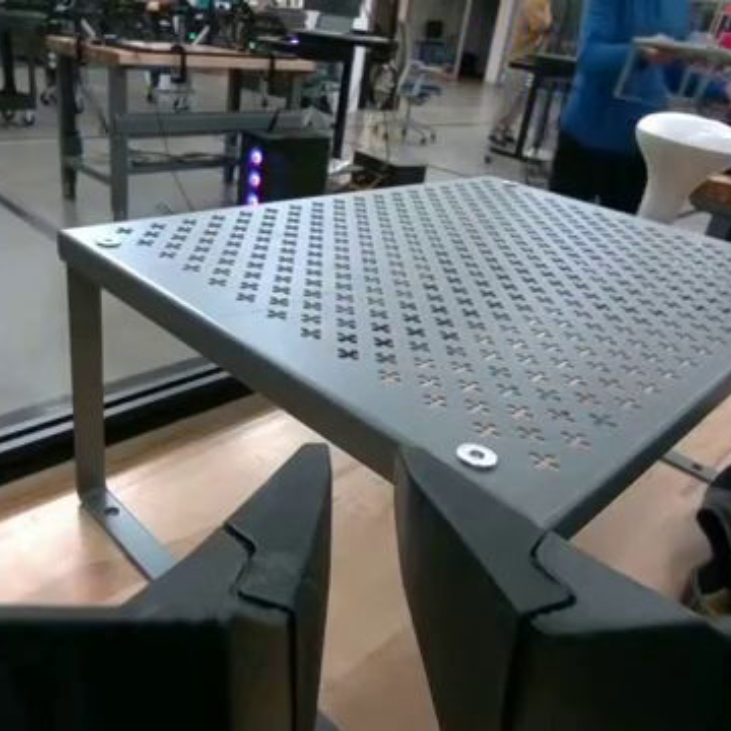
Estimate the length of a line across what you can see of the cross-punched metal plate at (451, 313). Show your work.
Actual size ~ 22.5 cm
Edges: (82, 228), (713, 406)
Size in pixels = sqrt((713 - 82)**2 + (406 - 228)**2) = 656 px
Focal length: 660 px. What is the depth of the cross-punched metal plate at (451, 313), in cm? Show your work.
Distance = focal length * actual size / size in pixels = 660 * 22.5 / 656 = 22.6 cm
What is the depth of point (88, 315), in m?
0.272
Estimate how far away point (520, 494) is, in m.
0.135
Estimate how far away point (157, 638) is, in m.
0.035
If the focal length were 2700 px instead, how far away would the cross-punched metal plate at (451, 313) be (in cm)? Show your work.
Distance = focal length * actual size / size in pixels = 2700 * 22.5 / 656 = 92.6 cm
